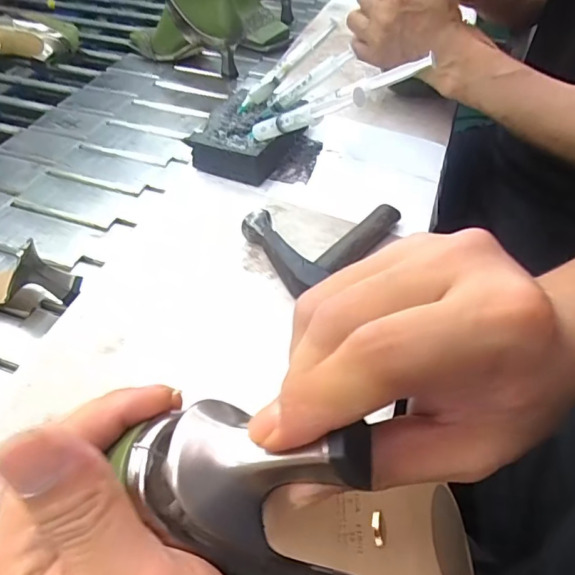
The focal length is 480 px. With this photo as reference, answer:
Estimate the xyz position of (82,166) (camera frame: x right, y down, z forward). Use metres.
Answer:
(-0.251, -0.148, 0.593)

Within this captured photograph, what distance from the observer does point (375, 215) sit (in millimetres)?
424

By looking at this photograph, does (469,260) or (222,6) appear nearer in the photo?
(469,260)

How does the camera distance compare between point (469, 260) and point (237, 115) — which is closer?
point (469, 260)

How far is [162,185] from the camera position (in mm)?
575

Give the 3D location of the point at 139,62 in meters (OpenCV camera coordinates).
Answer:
(-0.246, -0.374, 0.807)

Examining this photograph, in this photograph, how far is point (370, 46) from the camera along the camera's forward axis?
54.1cm

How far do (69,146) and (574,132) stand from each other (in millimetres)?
591

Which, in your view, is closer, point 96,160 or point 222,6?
point 96,160

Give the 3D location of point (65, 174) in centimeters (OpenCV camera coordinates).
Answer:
(-26.6, -13.6, 58.1)

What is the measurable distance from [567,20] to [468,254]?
67.4 cm

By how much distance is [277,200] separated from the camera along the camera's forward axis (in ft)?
1.52

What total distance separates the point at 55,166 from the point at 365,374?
1.896 ft

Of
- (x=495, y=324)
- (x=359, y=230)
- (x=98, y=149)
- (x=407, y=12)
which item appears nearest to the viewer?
(x=495, y=324)

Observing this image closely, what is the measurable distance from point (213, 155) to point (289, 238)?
121mm

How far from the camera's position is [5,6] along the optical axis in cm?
103.2

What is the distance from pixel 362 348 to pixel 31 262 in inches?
14.52

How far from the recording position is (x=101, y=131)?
65.7 cm

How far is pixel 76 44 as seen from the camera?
32.72 inches

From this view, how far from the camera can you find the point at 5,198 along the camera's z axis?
0.55 m

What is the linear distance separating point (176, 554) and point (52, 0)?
4.093 ft

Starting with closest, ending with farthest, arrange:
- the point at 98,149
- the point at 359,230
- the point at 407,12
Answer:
1. the point at 359,230
2. the point at 407,12
3. the point at 98,149

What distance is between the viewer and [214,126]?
48.9cm
